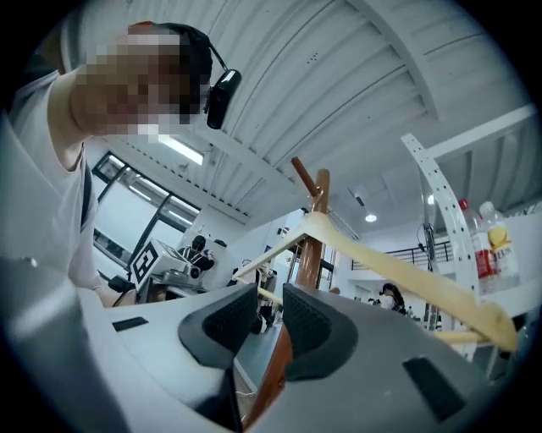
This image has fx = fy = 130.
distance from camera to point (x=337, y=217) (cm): 388.3
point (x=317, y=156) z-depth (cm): 138.2
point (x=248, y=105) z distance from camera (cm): 111.7
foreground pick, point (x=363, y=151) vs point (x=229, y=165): point (x=363, y=151)
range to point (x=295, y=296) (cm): 8.0
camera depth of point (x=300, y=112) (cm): 104.4
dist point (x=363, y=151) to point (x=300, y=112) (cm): 77.9
